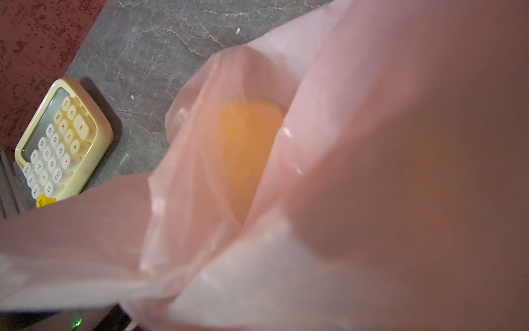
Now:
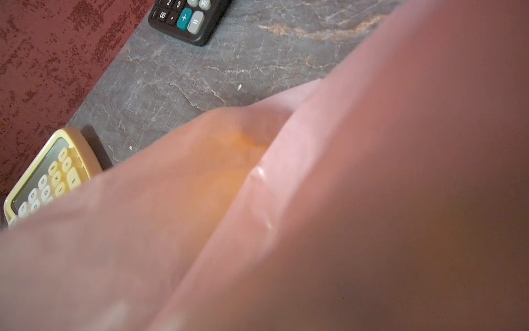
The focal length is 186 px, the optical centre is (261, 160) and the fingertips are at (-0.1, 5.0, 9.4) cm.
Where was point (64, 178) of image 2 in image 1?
[71, 125]
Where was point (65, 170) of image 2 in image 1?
[71, 118]
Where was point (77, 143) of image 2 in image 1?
[78, 92]
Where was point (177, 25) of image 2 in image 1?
out of view
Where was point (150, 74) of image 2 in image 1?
[144, 21]
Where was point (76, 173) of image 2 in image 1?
[83, 120]
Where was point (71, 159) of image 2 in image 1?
[75, 108]
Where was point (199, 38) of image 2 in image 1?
out of view
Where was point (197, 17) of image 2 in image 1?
out of view
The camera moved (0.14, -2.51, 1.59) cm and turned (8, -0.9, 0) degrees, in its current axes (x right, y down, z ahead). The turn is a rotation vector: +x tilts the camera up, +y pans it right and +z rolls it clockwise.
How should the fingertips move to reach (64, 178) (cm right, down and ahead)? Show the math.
Same point in image 1: (71, 125)
Lens distortion: small, but non-square pixels can throw off triangulation
Depth by eye: about 20.1 cm
Right of the camera: about -21.3 cm
Down from the camera: about 1.7 cm
Offset = (right, down, depth) - fingertips = (-21.3, 1.7, 20.1) - (-0.1, 5.0, 9.4) = (-21.2, -3.3, 10.7) cm
Is that point where the fingertips would close? no
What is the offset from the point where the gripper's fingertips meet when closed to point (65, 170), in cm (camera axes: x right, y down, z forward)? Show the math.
Same point in image 1: (71, 118)
Lens distortion: small, but non-square pixels can throw off triangulation
Depth by eye: about 20.4 cm
Right of the camera = (x - centre x) * depth / focal length = (65 - 261) * 20.4 / 186 = -21.5 cm
Down from the camera = (y - centre y) * depth / focal length = (170 - 160) * 20.4 / 186 = 1.1 cm
Offset = (right, down, depth) - fingertips = (-21.5, 1.1, 20.4) - (-0.1, 5.0, 9.4) = (-21.4, -3.9, 11.0) cm
Is that point where the fingertips would close? no
